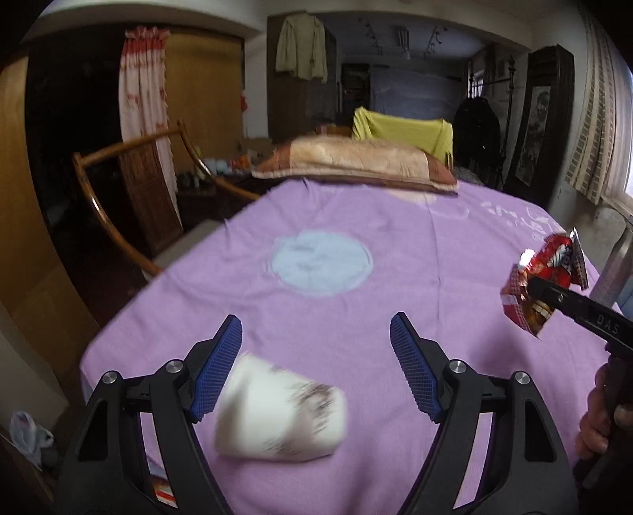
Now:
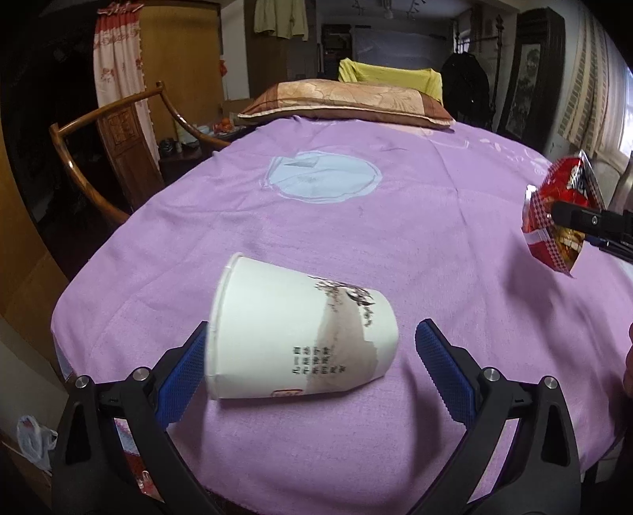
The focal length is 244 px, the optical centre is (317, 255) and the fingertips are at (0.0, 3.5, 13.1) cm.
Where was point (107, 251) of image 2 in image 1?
[134, 317]
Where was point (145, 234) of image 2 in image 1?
[166, 307]
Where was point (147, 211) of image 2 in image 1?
[167, 284]
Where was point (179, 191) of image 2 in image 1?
[194, 267]
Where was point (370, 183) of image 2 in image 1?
[360, 274]
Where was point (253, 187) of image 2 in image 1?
[258, 271]
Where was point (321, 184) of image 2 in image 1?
[316, 274]
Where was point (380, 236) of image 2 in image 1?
[356, 333]
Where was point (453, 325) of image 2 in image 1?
[397, 415]
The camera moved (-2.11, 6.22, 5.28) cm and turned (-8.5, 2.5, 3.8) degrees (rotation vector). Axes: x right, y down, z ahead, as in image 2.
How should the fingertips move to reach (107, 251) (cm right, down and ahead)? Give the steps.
Match in image 1: (134, 317)
Lens distortion: too large to triangulate
Estimated depth: about 19.1 cm
Right of the camera: about -22.6 cm
Down from the camera: about -0.4 cm
Offset = (right, down, depth) - fingertips = (-22.6, -0.4, 19.1) - (0.0, 3.5, 13.1) = (-22.6, -3.9, 6.0) cm
Between the fingers? no
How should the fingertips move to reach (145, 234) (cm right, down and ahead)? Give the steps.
Match in image 1: (166, 307)
Lens distortion: too large to triangulate
Estimated depth: about 21.1 cm
Right of the camera: about -18.1 cm
Down from the camera: about -2.2 cm
Offset = (right, down, depth) - fingertips = (-18.1, -2.2, 21.1) - (0.0, 3.5, 13.1) = (-18.1, -5.7, 8.0) cm
Between the fingers? no
